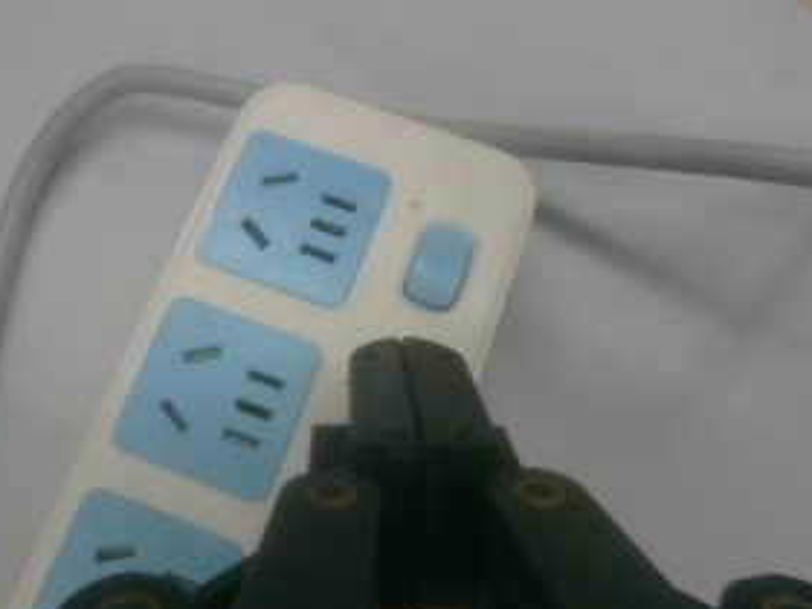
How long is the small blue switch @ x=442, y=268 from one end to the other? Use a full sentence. Measured along its longest side, the small blue switch @ x=442, y=268 is about 1.8 centimeters.
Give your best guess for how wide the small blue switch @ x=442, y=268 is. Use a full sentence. The real width of the small blue switch @ x=442, y=268 is roughly 1.2 centimeters.
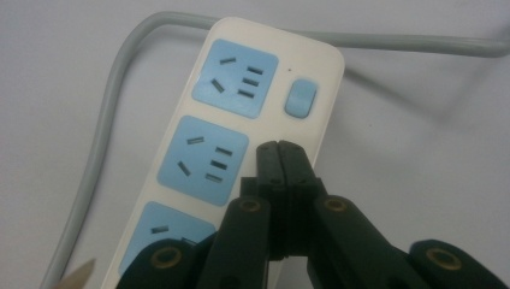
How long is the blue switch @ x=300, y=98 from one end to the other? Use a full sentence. Measured along its longest side, the blue switch @ x=300, y=98 is about 1.8 centimeters.
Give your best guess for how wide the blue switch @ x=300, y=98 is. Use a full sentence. The real width of the blue switch @ x=300, y=98 is roughly 1.2 centimeters.
